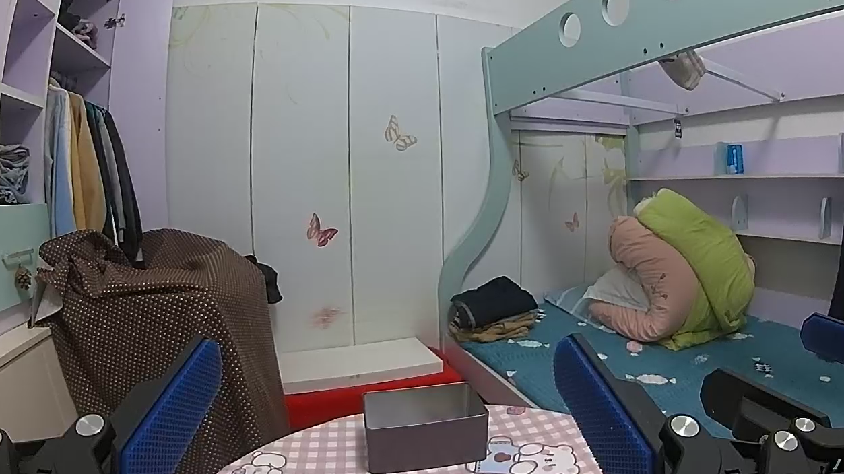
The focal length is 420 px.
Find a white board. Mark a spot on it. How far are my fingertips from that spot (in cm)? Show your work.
Where the fingertips would meet: pixel (388, 330), depth ≈ 13.1 cm
White board: pixel (394, 116), depth ≈ 175.7 cm
Forward = object depth - fingertip depth = 175.7 - 13.1 = 162.6 cm
Right of the fingertips ≈ 2.1 cm
Down from the fingertips ≈ -49.1 cm
Total distance = √(forward² + right² + down²) = √(162.6² + 2.1² + (-49.1)²) = 169.9 cm
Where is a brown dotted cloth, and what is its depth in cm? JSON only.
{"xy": [124, 319], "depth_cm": 80.4}
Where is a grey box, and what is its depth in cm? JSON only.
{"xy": [435, 425], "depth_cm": 43.3}
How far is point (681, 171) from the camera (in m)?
1.717
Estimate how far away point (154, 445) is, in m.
0.070
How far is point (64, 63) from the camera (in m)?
1.122
